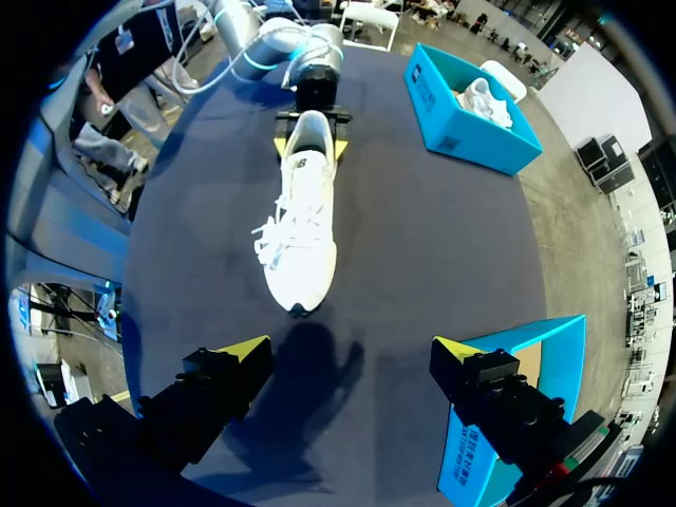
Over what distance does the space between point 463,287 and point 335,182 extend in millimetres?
304

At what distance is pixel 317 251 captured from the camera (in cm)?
27.9

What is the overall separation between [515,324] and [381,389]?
1.077 feet

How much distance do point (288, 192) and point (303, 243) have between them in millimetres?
73

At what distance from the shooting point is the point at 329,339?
318mm

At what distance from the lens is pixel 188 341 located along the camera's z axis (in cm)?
27.3

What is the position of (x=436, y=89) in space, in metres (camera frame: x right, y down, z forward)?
(0.185, -0.377, 0.359)

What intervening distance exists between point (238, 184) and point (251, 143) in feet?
0.340

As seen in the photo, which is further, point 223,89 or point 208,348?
point 223,89

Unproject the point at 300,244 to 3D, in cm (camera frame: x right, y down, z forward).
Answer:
(-6.5, -1.9, 27.2)

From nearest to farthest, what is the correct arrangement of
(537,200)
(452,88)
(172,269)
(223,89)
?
(172,269) → (223,89) → (452,88) → (537,200)

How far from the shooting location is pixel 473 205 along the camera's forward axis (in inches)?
16.90

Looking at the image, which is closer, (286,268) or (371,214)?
(286,268)

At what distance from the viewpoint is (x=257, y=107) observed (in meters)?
0.403

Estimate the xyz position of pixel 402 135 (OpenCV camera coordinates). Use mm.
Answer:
(114, -283, 443)

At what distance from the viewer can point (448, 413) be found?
31.4 centimetres

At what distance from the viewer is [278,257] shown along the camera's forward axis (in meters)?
0.272

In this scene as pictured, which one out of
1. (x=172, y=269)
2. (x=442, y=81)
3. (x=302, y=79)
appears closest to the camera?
(x=302, y=79)

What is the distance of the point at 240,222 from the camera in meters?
0.336

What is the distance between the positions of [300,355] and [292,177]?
256mm

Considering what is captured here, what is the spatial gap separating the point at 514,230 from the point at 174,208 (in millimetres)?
752

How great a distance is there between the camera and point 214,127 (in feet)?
1.223
